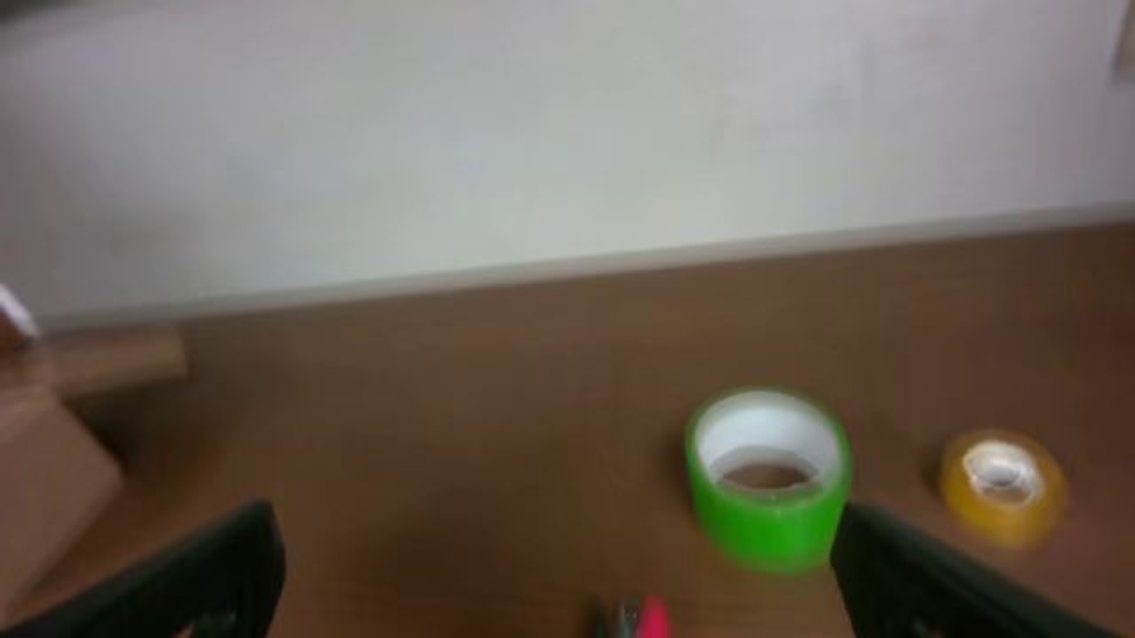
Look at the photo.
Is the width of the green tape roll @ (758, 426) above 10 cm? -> No
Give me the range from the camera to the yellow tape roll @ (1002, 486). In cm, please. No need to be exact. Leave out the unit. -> 32
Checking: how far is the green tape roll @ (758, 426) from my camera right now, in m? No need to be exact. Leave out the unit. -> 0.38
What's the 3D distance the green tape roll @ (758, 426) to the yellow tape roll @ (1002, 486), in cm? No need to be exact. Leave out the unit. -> 13
